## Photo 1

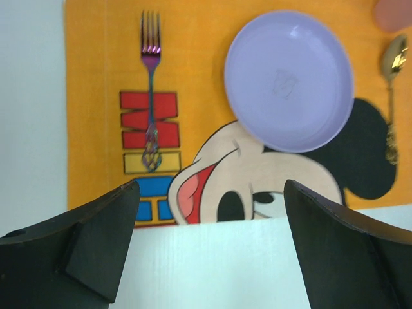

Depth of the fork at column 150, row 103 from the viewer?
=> 332mm
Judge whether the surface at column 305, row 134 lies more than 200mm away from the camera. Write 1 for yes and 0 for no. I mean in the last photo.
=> 1
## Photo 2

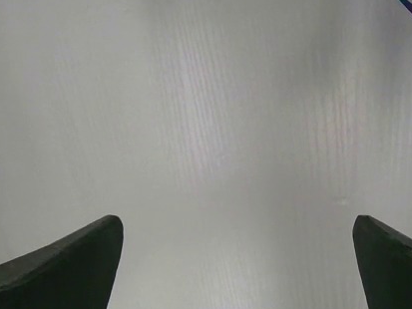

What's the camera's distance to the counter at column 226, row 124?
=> 269mm
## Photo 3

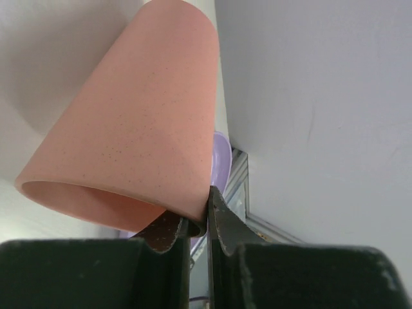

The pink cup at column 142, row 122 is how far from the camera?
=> 99mm
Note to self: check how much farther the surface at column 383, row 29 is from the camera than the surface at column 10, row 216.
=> 64mm
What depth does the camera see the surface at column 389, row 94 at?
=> 257mm
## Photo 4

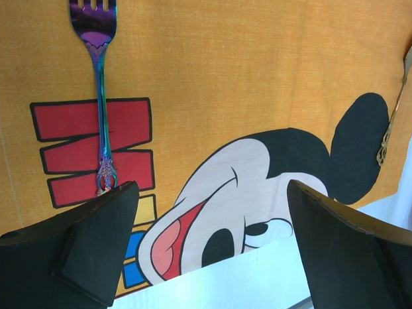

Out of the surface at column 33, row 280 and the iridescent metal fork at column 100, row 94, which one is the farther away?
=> the iridescent metal fork at column 100, row 94
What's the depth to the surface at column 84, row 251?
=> 89mm
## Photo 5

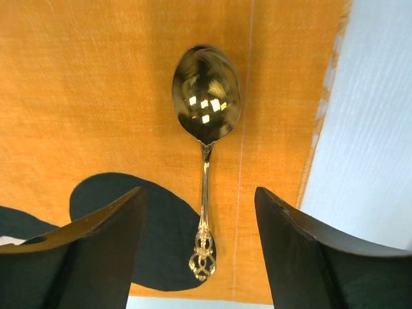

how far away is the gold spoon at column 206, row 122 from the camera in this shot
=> 144mm
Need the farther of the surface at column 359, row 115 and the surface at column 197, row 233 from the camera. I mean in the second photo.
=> the surface at column 197, row 233
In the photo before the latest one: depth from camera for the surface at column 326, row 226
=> 97mm
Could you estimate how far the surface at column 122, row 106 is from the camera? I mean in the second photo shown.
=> 304mm
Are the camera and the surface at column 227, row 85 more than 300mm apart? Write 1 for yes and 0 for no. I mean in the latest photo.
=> 0
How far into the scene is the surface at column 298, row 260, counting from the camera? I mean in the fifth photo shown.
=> 83mm
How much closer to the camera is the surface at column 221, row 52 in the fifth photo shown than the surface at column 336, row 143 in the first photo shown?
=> 246mm
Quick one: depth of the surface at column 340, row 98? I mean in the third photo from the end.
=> 293mm
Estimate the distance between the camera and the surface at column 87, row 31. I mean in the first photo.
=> 319mm
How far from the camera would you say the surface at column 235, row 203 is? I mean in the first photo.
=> 352mm
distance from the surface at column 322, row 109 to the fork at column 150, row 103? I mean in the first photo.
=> 253mm
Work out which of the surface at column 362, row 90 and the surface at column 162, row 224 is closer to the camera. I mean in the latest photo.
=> the surface at column 362, row 90
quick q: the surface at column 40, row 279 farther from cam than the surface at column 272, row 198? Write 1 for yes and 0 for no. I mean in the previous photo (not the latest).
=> 0
